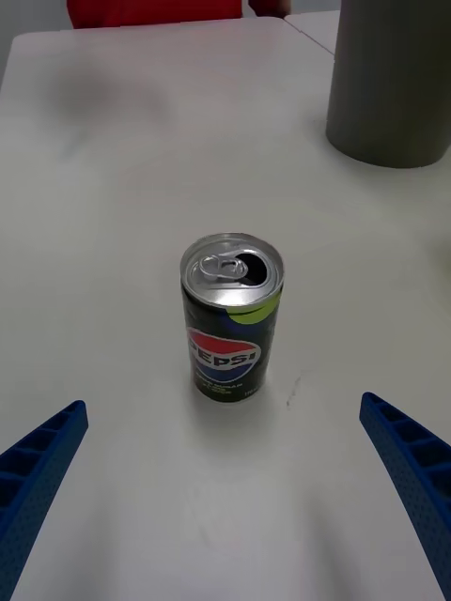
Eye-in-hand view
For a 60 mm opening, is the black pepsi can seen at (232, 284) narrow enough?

Yes.

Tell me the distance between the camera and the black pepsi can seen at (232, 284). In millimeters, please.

178

